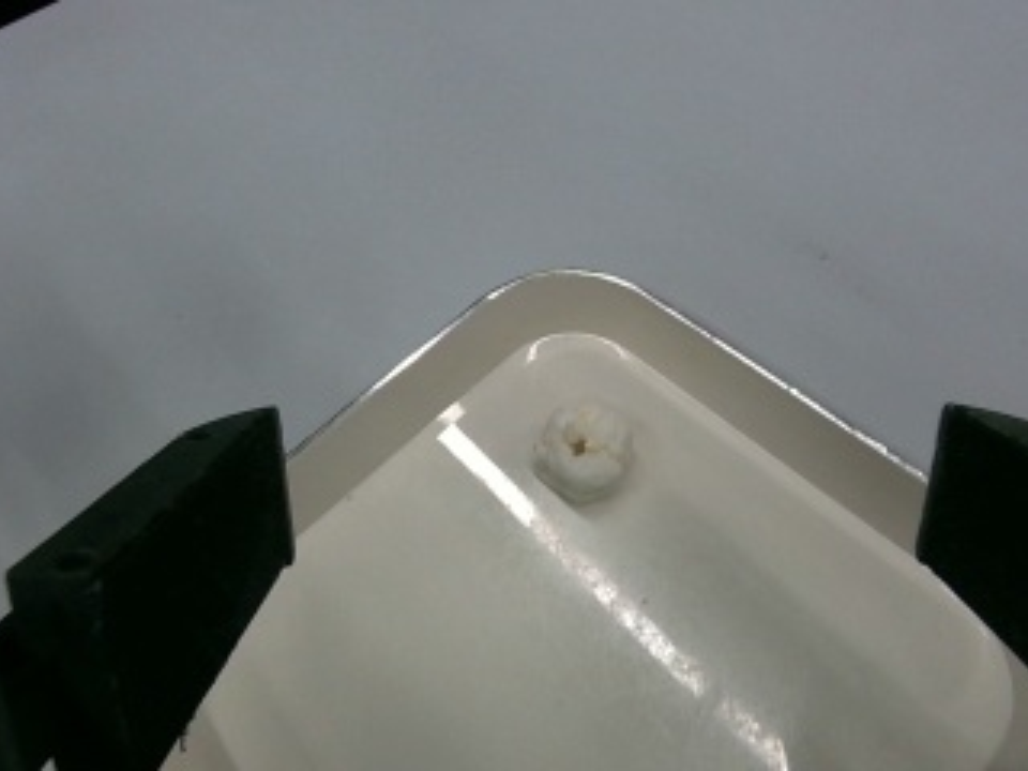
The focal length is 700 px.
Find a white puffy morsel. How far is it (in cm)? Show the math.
Location: (583, 448)
Endpoints: (560, 492), (608, 408)
Apparent size = √((608 - 560)² + (492 - 408)²) = 97 px
True size ≈ 2.2 cm
Distance = focal length × true size / apparent size = 700 × 2.2 / 97 = 15.9 cm
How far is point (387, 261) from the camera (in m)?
0.217
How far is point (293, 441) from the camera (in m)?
0.185
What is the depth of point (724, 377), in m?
0.162
